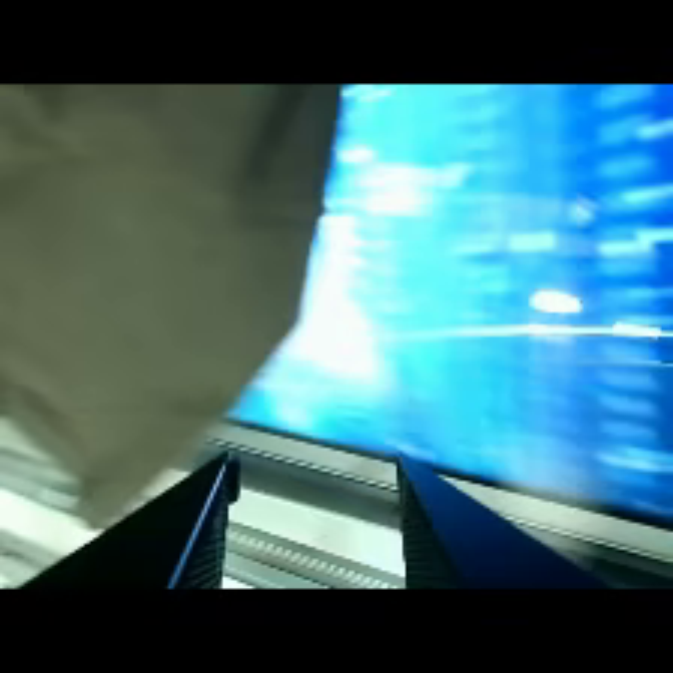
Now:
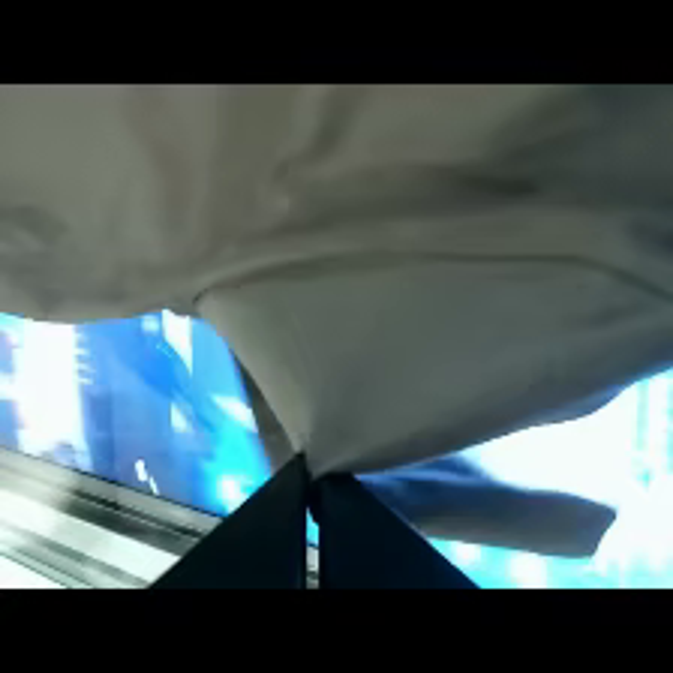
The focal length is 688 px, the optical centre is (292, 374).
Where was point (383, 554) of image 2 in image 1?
on the gripper
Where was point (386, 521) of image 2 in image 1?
on the gripper
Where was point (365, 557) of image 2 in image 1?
on the gripper
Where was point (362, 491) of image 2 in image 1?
on the gripper
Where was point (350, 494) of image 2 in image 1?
on the gripper
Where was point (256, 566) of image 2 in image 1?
on the gripper
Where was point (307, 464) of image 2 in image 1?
on the gripper
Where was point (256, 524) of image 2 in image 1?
on the gripper
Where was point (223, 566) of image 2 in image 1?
on the gripper
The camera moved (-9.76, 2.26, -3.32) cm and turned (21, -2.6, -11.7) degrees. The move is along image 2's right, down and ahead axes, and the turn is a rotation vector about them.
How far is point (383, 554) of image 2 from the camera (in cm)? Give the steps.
Match in image 1: it moves with the camera, so can't triangulate
Estimated depth ~ 13.2 cm
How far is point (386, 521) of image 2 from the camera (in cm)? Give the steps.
Match in image 1: it moves with the camera, so can't triangulate
Estimated depth ~ 14.6 cm
